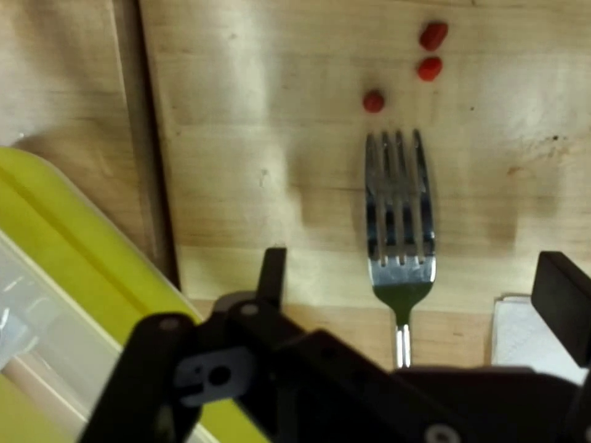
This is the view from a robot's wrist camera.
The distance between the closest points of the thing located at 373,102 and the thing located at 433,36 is 2.2 cm.
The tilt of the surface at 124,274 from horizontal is 89°.
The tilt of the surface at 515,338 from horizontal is 1°.
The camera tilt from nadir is 24°.
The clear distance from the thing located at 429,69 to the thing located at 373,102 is 1.4 cm.
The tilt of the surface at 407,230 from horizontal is 11°.
